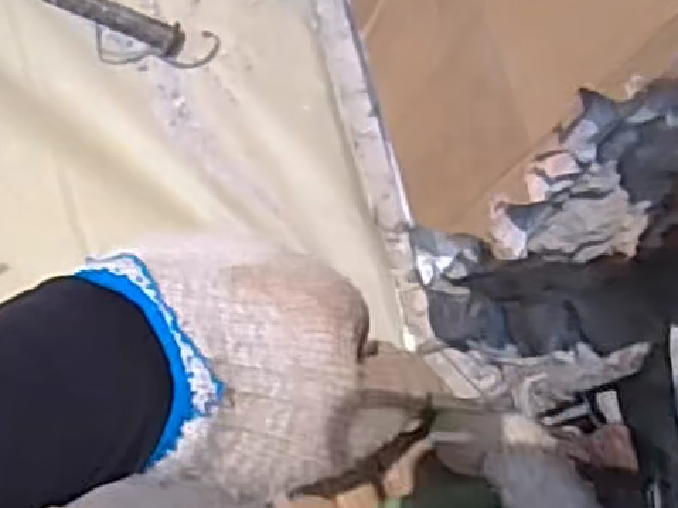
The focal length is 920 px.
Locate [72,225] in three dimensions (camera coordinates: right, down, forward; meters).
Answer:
(-0.160, -0.016, 0.540)

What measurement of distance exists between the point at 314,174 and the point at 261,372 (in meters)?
0.324

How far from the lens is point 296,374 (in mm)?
284

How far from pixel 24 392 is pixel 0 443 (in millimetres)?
21

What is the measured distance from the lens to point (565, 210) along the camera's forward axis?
325 millimetres

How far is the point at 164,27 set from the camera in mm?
586

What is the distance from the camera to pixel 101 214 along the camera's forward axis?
21.51 inches

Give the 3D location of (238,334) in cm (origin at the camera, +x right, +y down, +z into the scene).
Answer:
(-3.0, 2.3, 27.1)

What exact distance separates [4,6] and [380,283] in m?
0.302

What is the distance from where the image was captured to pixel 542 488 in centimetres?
36.6

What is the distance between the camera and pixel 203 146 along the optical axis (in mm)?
578

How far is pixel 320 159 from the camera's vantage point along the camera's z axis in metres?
0.589

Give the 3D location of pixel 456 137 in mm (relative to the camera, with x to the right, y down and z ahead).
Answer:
(39, -43, 349)

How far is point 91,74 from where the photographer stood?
0.577 m

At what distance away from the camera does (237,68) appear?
60.1 centimetres
